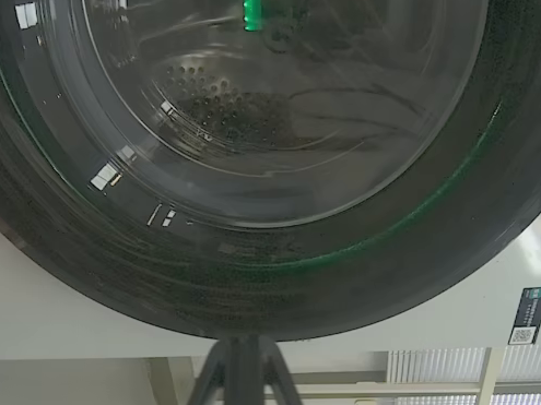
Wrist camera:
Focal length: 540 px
- how far away is pixel [176, 236] from the camera in this shot
[millimetres]
= 495
- Roughly how much farther back than pixel [78, 236] is pixel [533, 372], in millimetres?
= 1153
- Quick one: depth of pixel [40, 318], in millimetres?
= 501
- Please tell me the depth of pixel [94, 297] as seen from the camera. [millimetres]
= 470
